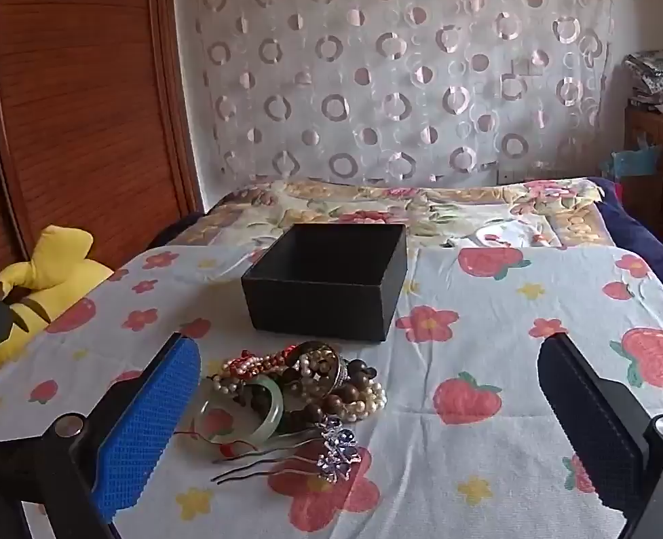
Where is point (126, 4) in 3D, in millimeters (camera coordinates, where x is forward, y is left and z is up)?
(1017, 681, 809)

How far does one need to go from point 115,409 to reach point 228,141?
2446 millimetres

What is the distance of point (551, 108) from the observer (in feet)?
5.971

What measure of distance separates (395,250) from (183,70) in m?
2.322

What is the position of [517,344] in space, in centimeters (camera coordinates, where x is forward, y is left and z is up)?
(32.1, -15.3, -6.6)

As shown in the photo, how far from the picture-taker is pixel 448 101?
196.3 centimetres

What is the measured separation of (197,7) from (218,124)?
0.726m

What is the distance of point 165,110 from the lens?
130.9 centimetres

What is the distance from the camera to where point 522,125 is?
191.3 centimetres

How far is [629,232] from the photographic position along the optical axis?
973mm

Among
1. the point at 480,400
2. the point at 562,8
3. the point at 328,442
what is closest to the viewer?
the point at 328,442

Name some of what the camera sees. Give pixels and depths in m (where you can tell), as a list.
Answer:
- pale green bangle (243, 416)
- silver flower hairpin (338, 450): 0.244 m
- folded floral blanket (406, 199): 1.438 m

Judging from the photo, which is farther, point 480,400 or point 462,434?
point 480,400

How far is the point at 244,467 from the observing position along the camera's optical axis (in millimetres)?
253

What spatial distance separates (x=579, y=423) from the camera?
0.077 m

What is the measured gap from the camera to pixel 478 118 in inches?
77.50

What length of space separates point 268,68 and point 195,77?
46.8 centimetres

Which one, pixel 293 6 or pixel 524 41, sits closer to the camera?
pixel 524 41
